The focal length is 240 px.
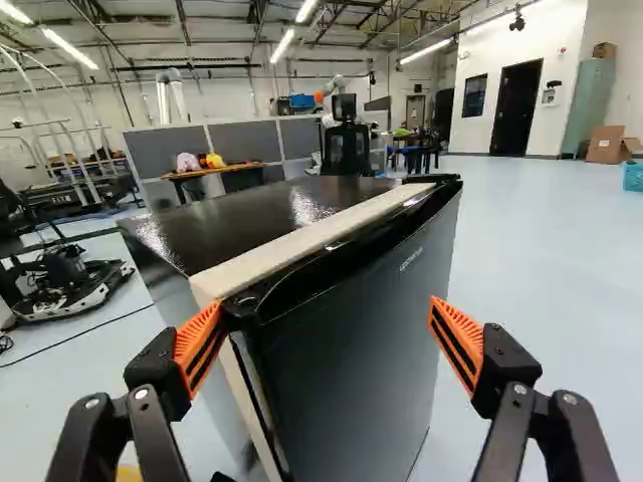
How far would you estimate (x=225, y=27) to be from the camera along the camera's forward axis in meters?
5.17

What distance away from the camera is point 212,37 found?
5140 millimetres

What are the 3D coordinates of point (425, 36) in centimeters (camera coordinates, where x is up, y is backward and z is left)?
(567.2, -627.6, -249.7)

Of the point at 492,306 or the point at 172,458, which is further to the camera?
the point at 492,306

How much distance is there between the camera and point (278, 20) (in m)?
5.48

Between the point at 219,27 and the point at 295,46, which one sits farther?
the point at 295,46

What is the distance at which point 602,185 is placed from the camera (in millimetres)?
3079

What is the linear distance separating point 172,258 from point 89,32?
7137 mm

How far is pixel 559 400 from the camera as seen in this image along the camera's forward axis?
0.324 ft

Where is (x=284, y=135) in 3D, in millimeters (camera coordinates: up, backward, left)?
(1414, -2943, 571)

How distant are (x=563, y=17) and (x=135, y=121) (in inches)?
340.02

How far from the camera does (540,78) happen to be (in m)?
4.87

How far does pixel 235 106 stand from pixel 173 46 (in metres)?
1.56

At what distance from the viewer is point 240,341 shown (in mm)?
157

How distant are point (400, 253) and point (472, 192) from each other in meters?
3.61

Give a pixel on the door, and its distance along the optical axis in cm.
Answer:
[353,352], 24.6 cm

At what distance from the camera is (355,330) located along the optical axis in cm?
23.9

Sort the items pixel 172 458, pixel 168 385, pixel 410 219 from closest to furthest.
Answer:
pixel 172 458 → pixel 168 385 → pixel 410 219
